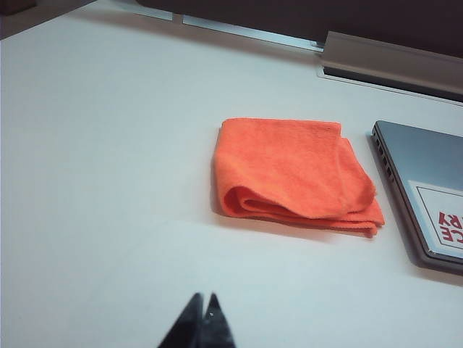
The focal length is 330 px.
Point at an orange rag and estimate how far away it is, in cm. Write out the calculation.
Location: (286, 170)
Opposite edges: (214, 160), (371, 181)
Size in the image = √((371 - 214)² + (181 - 160)²) = 158 px
Physical size ≈ 16.1 cm
Depth = focal length × physical size / size in the image = 330 × 16.1 / 158 = 33.6 cm
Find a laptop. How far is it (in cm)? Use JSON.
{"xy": [422, 159], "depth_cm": 37.6}
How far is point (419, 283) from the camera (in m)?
0.27
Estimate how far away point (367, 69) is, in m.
0.68
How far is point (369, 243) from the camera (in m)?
0.29
